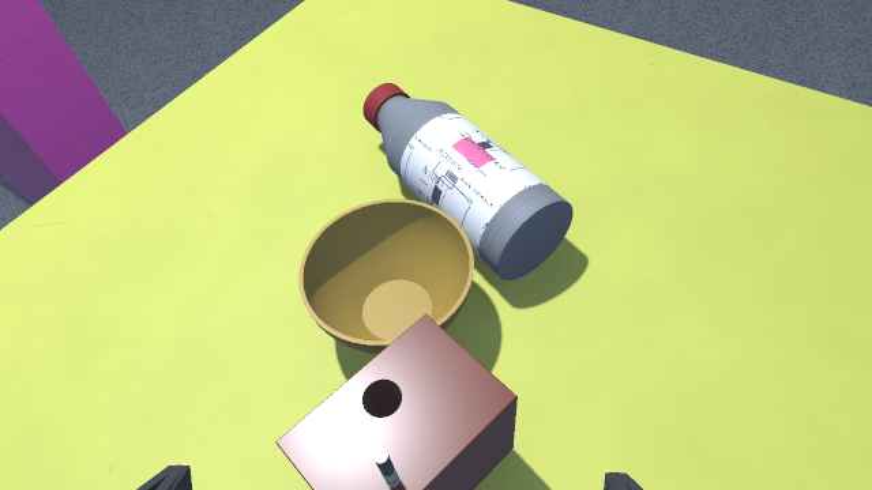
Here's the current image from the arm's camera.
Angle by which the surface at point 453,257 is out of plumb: 25°
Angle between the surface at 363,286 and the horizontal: 48°
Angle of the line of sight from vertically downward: 37°
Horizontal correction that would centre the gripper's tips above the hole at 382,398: 0.05 m
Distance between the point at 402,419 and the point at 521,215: 0.12 m
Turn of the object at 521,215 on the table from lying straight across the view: 53°
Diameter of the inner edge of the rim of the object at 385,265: 0.08 m
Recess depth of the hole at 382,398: 0.03 m
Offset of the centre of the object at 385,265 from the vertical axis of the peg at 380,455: 0.10 m
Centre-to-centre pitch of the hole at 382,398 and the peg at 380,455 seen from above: 0.03 m
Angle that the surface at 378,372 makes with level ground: 1°
